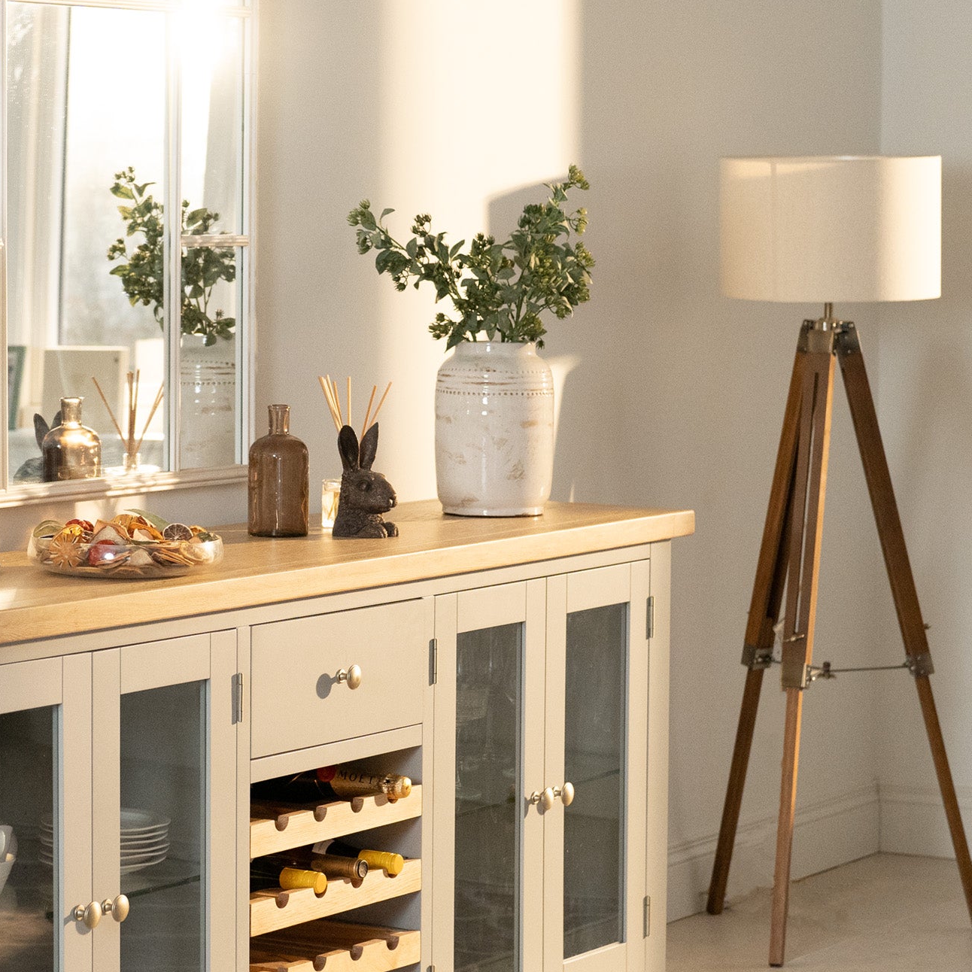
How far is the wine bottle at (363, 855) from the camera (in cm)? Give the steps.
Endpoints: (314, 843), (403, 867)
Physical size ≈ 15.0 cm
Apparent size = √((403 - 314)² + (867 - 843)²) = 92 px
Focal length ≈ 2340 px
Depth = focal length × physical size / apparent size = 2340 × 15.0 / 92 = 381.5 cm
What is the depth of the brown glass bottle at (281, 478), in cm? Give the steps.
Endpoints: (278, 403), (278, 536)
Physical size ≈ 22.0 cm
Apparent size = 536 - 403 = 133 px
Depth = focal length × physical size / apparent size = 2340 × 22.0 / 133 = 387.1 cm
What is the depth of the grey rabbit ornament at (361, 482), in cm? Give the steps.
Endpoints: (372, 424), (374, 537)
Physical size ≈ 18.9 cm
Apparent size = √((374 - 372)² + (537 - 424)²) = 113 px
Depth = focal length × physical size / apparent size = 2340 × 18.9 / 113 = 391.4 cm
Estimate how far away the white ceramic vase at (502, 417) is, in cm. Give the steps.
Endpoints: (494, 341), (494, 516)
Physical size ≈ 31.1 cm
Apparent size = 516 - 341 = 175 px
Depth = focal length × physical size / apparent size = 2340 × 31.1 / 175 = 415.9 cm
